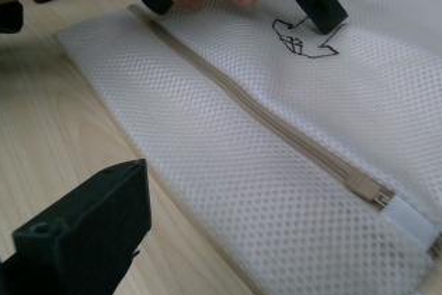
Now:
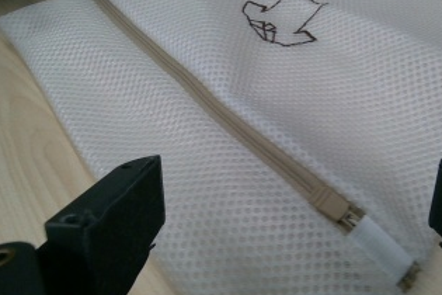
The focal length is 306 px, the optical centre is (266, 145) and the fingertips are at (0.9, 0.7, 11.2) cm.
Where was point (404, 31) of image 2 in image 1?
[417, 46]
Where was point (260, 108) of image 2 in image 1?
[295, 109]
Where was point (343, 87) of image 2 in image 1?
[365, 93]
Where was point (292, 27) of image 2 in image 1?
[316, 42]
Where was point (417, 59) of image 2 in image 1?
[430, 69]
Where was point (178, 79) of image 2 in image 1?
[220, 84]
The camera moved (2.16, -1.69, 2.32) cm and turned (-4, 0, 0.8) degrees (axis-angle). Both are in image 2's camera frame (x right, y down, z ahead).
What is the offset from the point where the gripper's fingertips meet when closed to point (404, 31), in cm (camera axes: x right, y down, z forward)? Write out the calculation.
In image 1: (417, 46)
Lens distortion: small
Without the rotation = (417, 46) rotated by (4, 0, -0.8) degrees = (419, 20)
Parallax in x = 419 - 404 = 15 px
Pixels from centre = 419 - 266 = 153 px
Depth = (focal length * move right - pixels from centre * move ahead) / parallax = (306 * 2.16 - 153 * 2.32) / 15 = (660.96 - 354.96) / 15 = 306 / 15 = 20.4 cm
Right of the camera = (x - centre x) * depth / focal length = (404 - 266) * 20.4 / 306 = 9.2 cm
Down from the camera = (y - centre y) * depth / focal length = (31 - 145) * 20.4 / 306 = -7.6 cm
Offset = (right, down, depth) - fingertips = (9.2, -7.6, 20.4) - (0.9, 0.7, 11.2) = (8.3, -8.3, 9.2) cm
If I closed now, would that point be between the fingertips? no
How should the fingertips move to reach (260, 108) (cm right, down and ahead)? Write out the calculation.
In image 1: (295, 109)
Lens distortion: small
Without the rotation = (295, 109) rotated by (4, 0, -0.8) degrees = (295, 87)
Parallax in x = 295 - 260 = 35 px
Pixels from centre = 295 - 266 = 29 px
Depth = (focal length * move right - pixels from centre * move ahead) / parallax = (306 * 2.16 - 29 * 2.32) / 35 = (660.96 - 67.28) / 35 = 593.68 / 35 = 17.0 cm
Right of the camera = (x - centre x) * depth / focal length = (260 - 266) * 17.0 / 306 = -0.3 cm
Down from the camera = (y - centre y) * depth / focal length = (108 - 145) * 17.0 / 306 = -2.1 cm
Offset = (right, down, depth) - fingertips = (-0.3, -2.1, 17.0) - (0.9, 0.7, 11.2) = (-1.2, -2.8, 5.8) cm
If I closed now, would that point be between the fingertips? no
